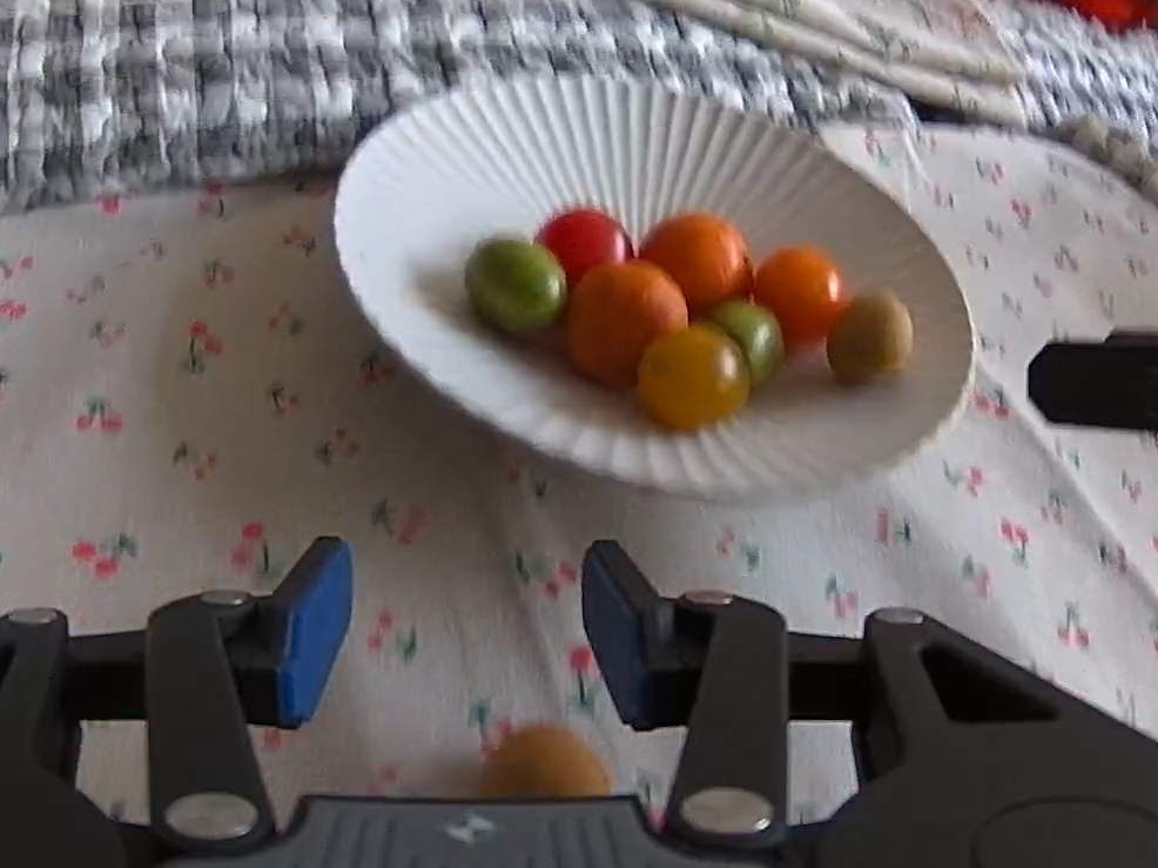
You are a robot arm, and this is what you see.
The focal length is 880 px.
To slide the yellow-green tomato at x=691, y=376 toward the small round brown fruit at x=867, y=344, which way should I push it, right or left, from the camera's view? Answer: right
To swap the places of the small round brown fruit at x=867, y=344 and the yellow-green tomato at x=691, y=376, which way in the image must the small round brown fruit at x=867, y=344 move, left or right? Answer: left
